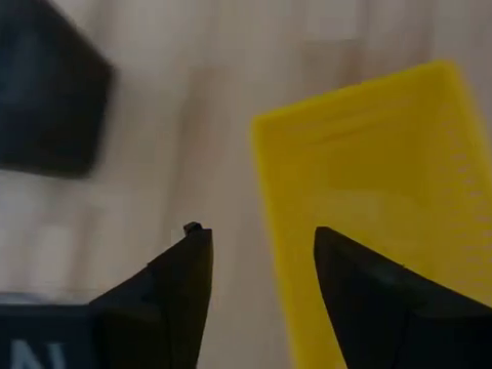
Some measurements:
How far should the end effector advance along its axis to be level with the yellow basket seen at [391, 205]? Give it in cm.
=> About 12.3 cm
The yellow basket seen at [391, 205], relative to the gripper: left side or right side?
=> Right
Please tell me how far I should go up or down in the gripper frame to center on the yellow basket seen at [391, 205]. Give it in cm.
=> 3.8 cm down
